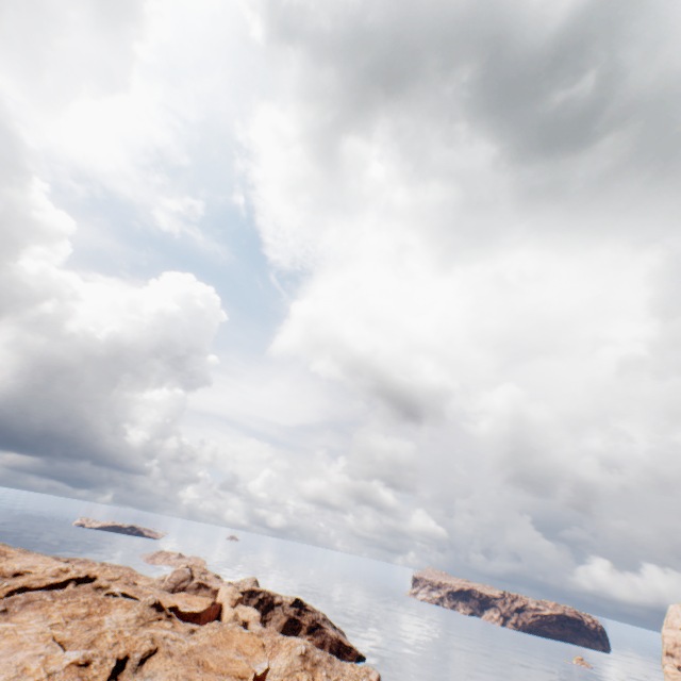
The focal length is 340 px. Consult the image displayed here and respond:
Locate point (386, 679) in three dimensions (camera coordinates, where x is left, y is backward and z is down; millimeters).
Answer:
(-10561, -77688, 77323)

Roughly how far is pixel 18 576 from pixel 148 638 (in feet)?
135

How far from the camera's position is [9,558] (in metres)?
66.3

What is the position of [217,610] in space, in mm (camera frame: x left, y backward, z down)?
(26754, -74125, 58721)

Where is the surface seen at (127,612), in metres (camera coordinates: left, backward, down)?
(32.62, -52.06, 41.57)

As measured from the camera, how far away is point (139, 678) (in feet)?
115

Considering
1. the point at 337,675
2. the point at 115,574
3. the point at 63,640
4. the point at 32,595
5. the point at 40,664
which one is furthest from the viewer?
the point at 115,574

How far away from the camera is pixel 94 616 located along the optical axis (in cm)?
4841

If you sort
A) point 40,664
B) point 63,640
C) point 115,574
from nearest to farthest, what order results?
point 40,664, point 63,640, point 115,574

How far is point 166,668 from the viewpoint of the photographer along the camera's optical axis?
3603 cm

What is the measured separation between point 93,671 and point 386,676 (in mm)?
74159

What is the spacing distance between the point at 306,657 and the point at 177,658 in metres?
29.3

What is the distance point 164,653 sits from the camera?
126 feet

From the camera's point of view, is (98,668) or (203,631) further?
(203,631)

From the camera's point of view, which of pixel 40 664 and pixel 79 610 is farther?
pixel 79 610

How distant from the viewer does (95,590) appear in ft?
189

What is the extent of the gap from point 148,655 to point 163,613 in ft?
64.8

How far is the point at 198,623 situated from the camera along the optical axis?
219 feet

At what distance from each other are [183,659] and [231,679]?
632 cm

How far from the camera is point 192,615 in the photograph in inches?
2581

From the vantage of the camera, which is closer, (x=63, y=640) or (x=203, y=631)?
(x=63, y=640)

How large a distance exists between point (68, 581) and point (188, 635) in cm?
3160

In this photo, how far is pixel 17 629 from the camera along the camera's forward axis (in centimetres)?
3731
